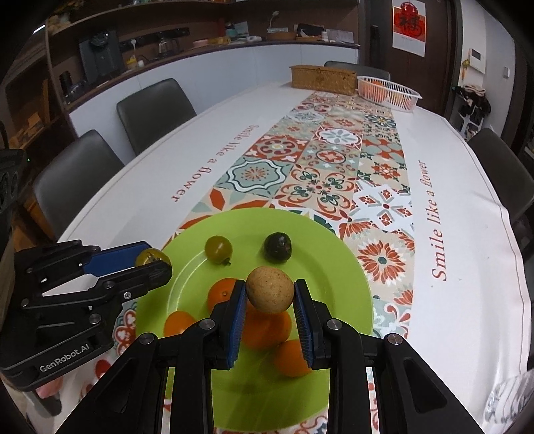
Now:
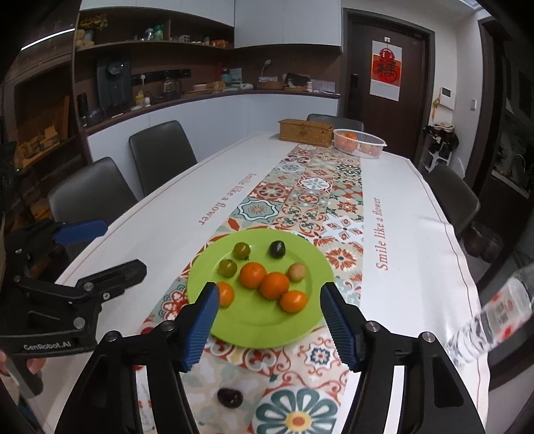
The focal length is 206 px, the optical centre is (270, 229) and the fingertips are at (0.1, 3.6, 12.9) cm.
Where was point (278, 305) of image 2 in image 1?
[271, 362]
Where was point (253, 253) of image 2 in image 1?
[237, 254]
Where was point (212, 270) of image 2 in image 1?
[172, 287]
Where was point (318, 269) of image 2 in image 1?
[345, 284]
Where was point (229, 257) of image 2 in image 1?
[198, 262]
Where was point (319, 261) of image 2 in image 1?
[348, 268]
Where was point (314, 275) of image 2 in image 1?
[339, 296]
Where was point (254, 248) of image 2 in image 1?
[239, 246]
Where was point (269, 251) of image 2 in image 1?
[263, 251]
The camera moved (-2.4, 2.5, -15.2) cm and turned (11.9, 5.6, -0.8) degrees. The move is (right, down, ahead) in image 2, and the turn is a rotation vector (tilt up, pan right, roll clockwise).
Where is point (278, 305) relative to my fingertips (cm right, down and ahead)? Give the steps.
Match in image 1: (271, 362)
Lens distortion: noticeable, but triangulation still works here
Without the rotation = (271, 362) rotated by (-11.9, -5.6, 0.8) degrees = (247, 434)
Shift in y = 434 − 305 = 129 px
Pixels from centre = 434 − 229 = 205 px
Depth = (focal length × move down − pixels from centre × move ahead) ÷ shift = (206 × 2.5 − 205 × (-15.2)) ÷ 129 = (515 − (-3116)) ÷ 129 = 3631 ÷ 129 = 28.1 cm
Right of the camera ≈ 1.2 cm
Down from the camera ≈ 10.9 cm
From the fingertips = (right, down, depth) − fingertips = (1.2, 10.9, 28.1) − (0.1, 3.6, 12.9) = (1.1, 7.3, 15.2) cm
If I closed now, would that point be between the fingertips? no
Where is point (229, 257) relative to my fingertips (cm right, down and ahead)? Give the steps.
Match in image 1: (198, 262)
Lens distortion: small
Without the rotation = (198, 262) rotated by (-11.9, -5.6, 0.8) degrees = (169, 309)
Shift in x = 169 − 229 = -60 px
Pixels from centre = 169 − 270 = -101 px
Depth = (focal length × move right − pixels from centre × move ahead) ÷ shift = (206 × (-2.4) − (-101) × (-15.2)) ÷ (-60) = (-494.4 − 1535.2) ÷ (-60) = -2029.6 ÷ (-60) = 33.8 cm
Right of the camera = (x − centre x) × depth ÷ focal length = (229 − 270) × 33.8 ÷ 206 = -6.7 cm
Down from the camera = (y − centre y) × depth ÷ focal length = (257 − 229) × 33.8 ÷ 206 = 4.6 cm
From the fingertips = (right, down, depth) − fingertips = (-6.7, 4.6, 33.8) − (0.1, 3.6, 12.9) = (-6.8, 1.0, 20.9) cm
If I closed now, would that point be between the fingertips? no
